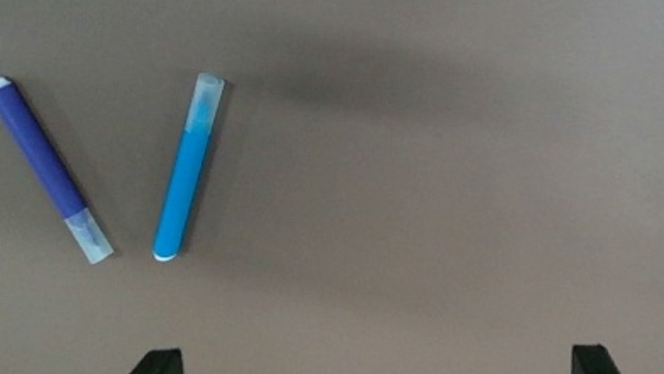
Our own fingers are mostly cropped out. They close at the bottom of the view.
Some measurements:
Q1. What is the two-direction offset between the gripper axis and the blue marker at [209, 87] in inches? Format: JSON Use signs: + is left and down.
A1. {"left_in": 4.3, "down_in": -2.1}

Q2. How far is it, along the gripper's heading, from the fingertips to the blue marker at [209, 87] in inches? Format: JSON
A2. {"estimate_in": 8.8}

